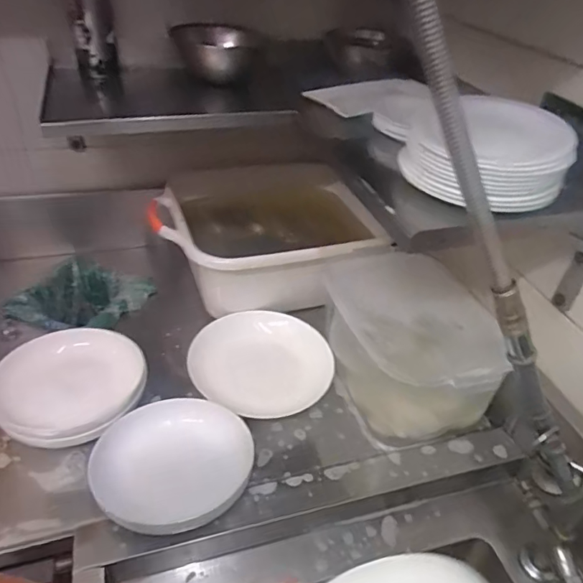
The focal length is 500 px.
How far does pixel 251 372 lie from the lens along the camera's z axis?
34.16 inches

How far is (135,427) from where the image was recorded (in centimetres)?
76.5

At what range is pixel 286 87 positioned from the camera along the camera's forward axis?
918 mm

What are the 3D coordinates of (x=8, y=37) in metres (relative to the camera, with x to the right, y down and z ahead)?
(-0.459, -0.412, 0.809)

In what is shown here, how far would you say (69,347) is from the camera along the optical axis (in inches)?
32.80

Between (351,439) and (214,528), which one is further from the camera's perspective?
(351,439)

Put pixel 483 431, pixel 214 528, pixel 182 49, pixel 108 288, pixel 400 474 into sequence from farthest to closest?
1. pixel 108 288
2. pixel 182 49
3. pixel 483 431
4. pixel 400 474
5. pixel 214 528

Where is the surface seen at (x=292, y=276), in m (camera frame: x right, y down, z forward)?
(0.002, -0.028, 0.915)

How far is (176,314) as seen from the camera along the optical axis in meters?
0.973

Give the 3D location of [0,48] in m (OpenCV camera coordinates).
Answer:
(-0.480, -0.400, 0.819)

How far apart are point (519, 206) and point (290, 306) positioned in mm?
514

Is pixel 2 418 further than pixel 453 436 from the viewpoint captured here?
No

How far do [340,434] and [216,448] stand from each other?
0.198 m

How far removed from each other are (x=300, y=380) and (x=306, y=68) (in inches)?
21.79

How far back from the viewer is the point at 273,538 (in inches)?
27.22

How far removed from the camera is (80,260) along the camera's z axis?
107.2cm

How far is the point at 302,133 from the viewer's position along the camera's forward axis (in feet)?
3.128

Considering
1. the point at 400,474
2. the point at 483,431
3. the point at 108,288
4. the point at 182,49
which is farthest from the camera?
the point at 108,288

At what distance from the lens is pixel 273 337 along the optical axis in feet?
2.948

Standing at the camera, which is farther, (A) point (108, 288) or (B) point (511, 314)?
(A) point (108, 288)

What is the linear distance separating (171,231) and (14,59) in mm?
380

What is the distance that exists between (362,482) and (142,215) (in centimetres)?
69.8

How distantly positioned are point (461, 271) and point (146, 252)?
26.74 inches
